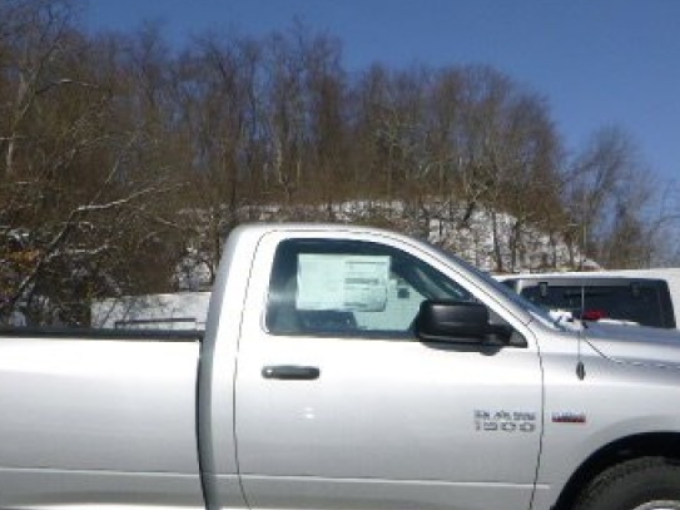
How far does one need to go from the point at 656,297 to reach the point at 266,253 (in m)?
8.48

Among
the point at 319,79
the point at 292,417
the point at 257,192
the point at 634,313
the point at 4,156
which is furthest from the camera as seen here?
the point at 319,79

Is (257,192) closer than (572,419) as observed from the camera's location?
No

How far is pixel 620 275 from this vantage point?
13.6 metres

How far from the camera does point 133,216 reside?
23.7m

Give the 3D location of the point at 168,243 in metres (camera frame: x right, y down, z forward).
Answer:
(-4.68, -0.31, 26.24)

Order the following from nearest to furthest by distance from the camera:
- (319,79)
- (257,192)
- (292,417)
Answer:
(292,417), (257,192), (319,79)

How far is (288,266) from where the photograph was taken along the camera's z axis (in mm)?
4881

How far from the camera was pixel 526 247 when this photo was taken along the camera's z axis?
4757 centimetres

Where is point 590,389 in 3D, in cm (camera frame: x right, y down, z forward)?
(116, 63, 459)

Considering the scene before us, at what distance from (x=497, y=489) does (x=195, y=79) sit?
47.8 metres

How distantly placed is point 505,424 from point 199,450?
145 cm

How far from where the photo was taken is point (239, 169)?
46.2 metres

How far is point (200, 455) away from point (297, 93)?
51050mm

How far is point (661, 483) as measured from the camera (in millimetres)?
4599

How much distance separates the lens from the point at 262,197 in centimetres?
4572

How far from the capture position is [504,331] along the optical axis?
4.63 m

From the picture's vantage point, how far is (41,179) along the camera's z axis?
22.1 meters

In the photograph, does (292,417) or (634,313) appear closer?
(292,417)

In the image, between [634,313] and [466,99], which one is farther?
[466,99]

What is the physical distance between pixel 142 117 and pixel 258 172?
20653mm

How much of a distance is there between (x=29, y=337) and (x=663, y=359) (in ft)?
10.1

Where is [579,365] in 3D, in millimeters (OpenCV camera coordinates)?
(1121, 523, 4636)
